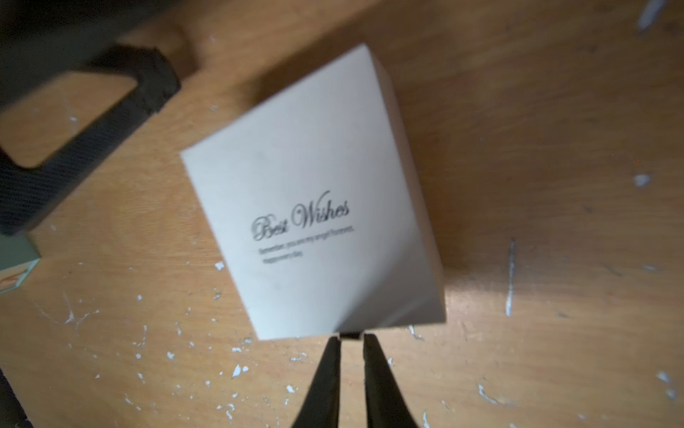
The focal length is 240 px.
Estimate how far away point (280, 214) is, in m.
0.084
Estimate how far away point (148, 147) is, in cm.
14.6
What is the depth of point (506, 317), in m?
0.101
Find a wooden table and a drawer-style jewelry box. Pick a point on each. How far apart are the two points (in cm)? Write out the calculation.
Wooden table: pixel (555, 185), depth ≈ 8.4 cm
Drawer-style jewelry box: pixel (314, 192), depth ≈ 7.8 cm
Difference across the image ≈ 8.4 cm
Depth difference = 8.4 - 7.8 = 0.6 cm
Total distance = sqrt(difference across the image^2 + depth difference^2) = sqrt(8.4^2 + 0.6^2) = 8.4 cm
